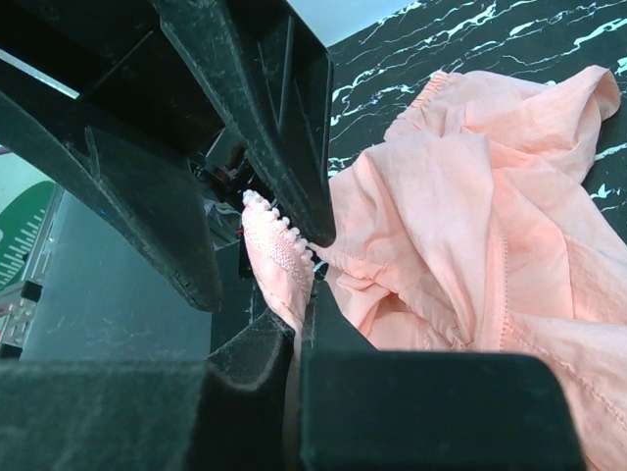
the spot at pixel (614, 155) range from camera - 34.6 cm
depth reading for the spot at pixel (76, 293) - 65.8 cm
distance between the spot at pixel (76, 293) and the spot at pixel (601, 381) - 67.9 cm
measured depth of the spot at pixel (230, 152) - 42.7 cm
the spot at pixel (586, 330) range from camera - 21.8 cm
closest to lens, the spot at pixel (264, 142) or the spot at pixel (601, 381) - the spot at pixel (264, 142)
